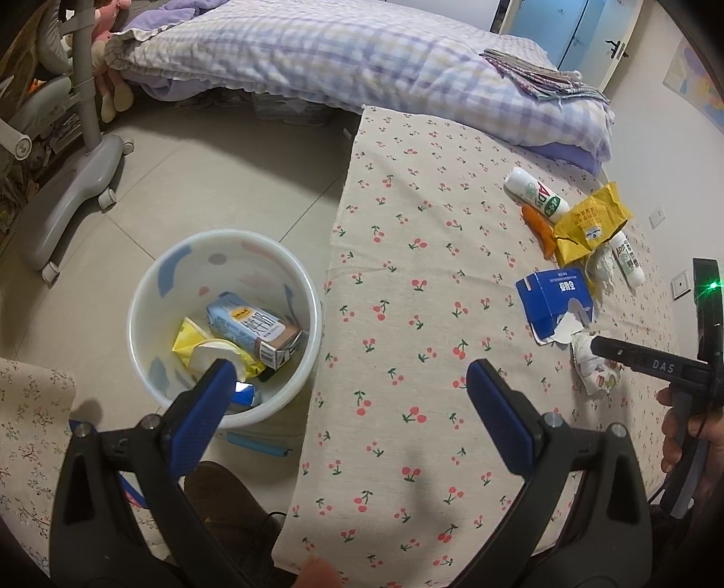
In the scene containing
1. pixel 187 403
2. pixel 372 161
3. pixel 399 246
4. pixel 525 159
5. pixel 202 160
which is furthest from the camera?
pixel 202 160

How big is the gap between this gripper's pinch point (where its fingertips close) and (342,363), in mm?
84

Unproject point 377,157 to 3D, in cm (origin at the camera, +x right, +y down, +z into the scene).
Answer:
(3.3, -16.0, 32.3)

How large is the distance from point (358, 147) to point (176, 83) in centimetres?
85.4

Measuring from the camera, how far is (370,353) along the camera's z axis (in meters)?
0.213

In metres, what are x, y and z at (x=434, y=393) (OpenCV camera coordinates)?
(0.064, 0.084, 0.197)

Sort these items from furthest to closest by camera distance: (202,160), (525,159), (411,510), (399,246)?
(202,160) → (525,159) → (399,246) → (411,510)

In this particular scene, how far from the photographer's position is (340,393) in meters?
0.199

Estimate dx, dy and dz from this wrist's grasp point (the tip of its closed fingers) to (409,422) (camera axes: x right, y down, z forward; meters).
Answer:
(0.043, 0.068, 0.056)

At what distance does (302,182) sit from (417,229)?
53.6 centimetres

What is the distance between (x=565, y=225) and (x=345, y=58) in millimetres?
498

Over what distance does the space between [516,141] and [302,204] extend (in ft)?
1.694

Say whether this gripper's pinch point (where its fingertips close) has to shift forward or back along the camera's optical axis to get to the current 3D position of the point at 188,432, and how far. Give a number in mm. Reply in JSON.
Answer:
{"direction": "back", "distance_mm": 66}

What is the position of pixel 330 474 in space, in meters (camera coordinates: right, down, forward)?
(-0.015, 0.137, 0.168)

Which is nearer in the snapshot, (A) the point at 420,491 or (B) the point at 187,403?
(B) the point at 187,403

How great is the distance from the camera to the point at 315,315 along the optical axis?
0.768 feet

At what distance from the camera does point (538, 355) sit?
0.216 meters

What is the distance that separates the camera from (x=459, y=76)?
0.369 meters

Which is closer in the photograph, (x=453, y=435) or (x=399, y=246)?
(x=453, y=435)

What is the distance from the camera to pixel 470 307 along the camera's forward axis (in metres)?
0.233

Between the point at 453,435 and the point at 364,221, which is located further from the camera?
the point at 364,221

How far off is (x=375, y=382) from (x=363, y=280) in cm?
8.9

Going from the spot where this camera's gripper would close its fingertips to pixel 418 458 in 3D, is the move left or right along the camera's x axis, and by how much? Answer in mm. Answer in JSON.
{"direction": "right", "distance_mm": 50}

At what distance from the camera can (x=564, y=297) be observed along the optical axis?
0.227m

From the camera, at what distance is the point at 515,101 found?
1.071 ft

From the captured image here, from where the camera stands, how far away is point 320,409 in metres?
0.197

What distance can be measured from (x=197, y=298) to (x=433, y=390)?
11.31 inches
